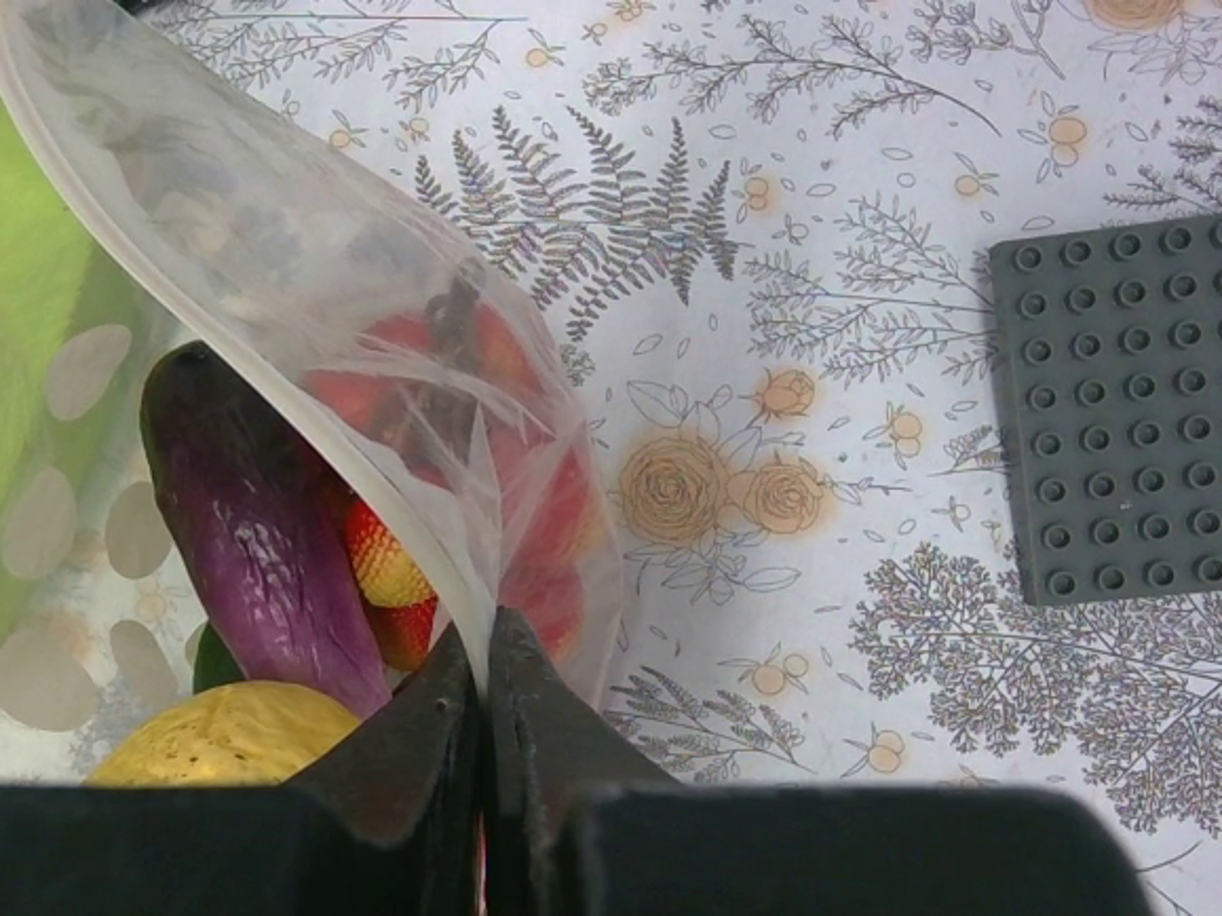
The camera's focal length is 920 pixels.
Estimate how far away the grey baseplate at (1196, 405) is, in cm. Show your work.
Physical span ≈ 12.5 cm
Endpoints: (1179, 220), (1213, 590)
Span in pixels = √((1213 − 1179)² + (590 − 220)²) = 372 px
Distance from the camera = focal length × physical span ÷ span in pixels = 920 × 12.5 ÷ 372 = 30.9 cm
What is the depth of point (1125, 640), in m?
0.317
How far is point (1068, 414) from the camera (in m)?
0.311
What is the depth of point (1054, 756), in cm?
31.5
